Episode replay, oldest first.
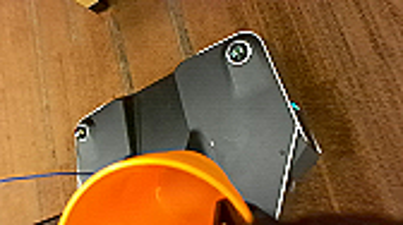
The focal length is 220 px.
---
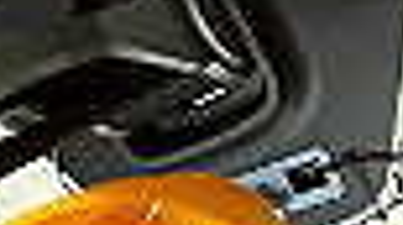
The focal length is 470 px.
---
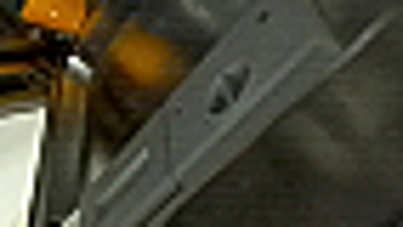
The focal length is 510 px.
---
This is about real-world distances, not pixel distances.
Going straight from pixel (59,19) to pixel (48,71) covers seven centimetres.
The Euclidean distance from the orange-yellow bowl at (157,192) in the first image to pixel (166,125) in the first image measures forty centimetres.
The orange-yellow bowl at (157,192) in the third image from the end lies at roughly seventeen centimetres from the camera.
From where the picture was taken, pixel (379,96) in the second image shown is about forty-one centimetres away.
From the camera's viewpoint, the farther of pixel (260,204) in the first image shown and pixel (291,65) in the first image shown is pixel (291,65) in the first image shown.
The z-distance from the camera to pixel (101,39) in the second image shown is thirty-four centimetres.
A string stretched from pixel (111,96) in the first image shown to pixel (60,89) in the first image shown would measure thirty-six centimetres.
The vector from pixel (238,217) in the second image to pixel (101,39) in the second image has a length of twenty-three centimetres.
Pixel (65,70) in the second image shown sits thirty-three centimetres from the camera.
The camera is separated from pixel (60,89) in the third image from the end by one hundred fifteen centimetres.
